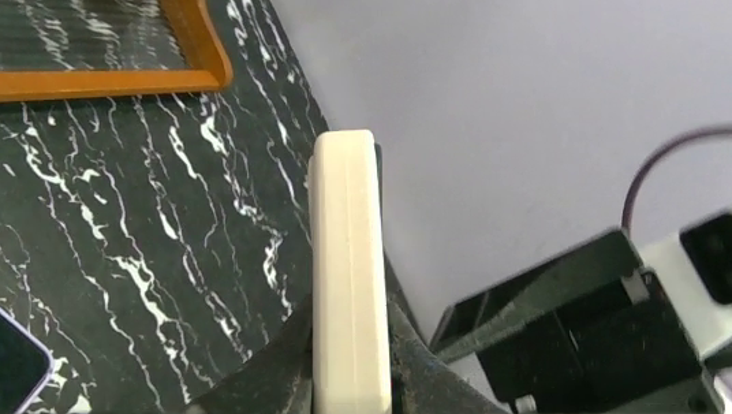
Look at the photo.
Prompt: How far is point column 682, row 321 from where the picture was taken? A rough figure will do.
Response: 11 in

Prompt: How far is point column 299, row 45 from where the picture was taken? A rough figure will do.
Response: 32 in

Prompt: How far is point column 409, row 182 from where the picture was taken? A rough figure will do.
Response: 32 in

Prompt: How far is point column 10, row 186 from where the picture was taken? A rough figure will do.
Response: 16 in

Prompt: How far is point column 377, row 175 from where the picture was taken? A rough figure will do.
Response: 4 in

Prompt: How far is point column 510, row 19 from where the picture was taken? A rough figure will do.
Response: 29 in

